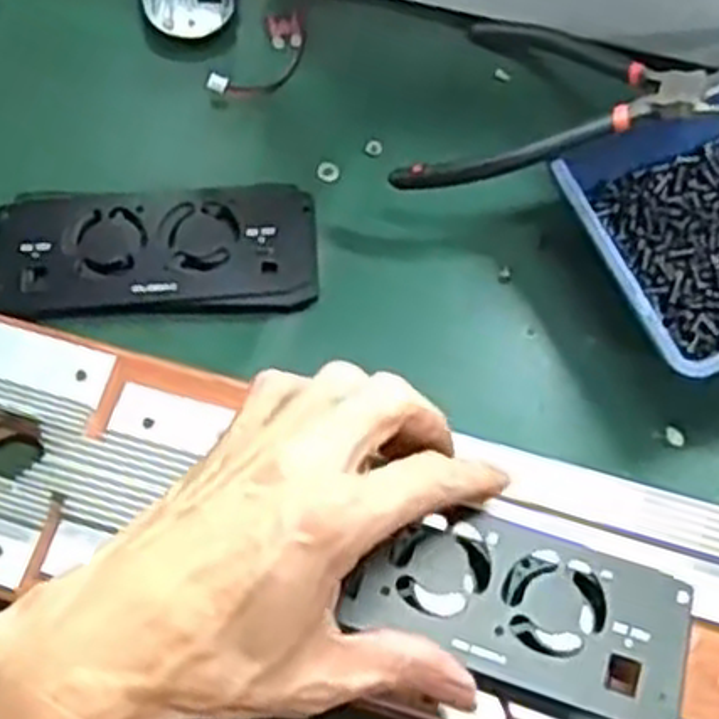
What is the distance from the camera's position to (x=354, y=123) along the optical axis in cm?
53.7

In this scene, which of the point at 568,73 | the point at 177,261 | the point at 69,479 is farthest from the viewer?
the point at 568,73

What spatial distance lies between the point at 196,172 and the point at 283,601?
24.7cm

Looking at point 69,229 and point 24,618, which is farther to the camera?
point 69,229

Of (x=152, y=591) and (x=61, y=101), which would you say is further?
(x=61, y=101)

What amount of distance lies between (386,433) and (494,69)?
24.5cm

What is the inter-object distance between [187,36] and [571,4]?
19.0 centimetres

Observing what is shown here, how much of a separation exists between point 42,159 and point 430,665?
1.012 ft

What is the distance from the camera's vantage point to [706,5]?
500 millimetres

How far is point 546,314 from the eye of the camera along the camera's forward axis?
50.4 centimetres

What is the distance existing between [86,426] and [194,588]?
134 mm

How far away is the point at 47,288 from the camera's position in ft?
1.589

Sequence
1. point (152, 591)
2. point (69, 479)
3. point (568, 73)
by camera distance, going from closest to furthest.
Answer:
point (152, 591), point (69, 479), point (568, 73)

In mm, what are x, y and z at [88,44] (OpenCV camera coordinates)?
(-139, -162, 555)

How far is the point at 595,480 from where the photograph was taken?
0.460 metres

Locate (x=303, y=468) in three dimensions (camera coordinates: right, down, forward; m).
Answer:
(-0.018, 0.036, 0.362)

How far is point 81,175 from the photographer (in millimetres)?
521

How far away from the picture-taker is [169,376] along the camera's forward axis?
46.2 centimetres

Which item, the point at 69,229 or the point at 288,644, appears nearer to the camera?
the point at 288,644

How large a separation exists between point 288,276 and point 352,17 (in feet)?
0.522

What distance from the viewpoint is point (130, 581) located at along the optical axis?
1.113 feet

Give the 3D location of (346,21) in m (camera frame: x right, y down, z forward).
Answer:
(-0.007, -0.175, 0.565)

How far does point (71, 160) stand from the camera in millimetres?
528
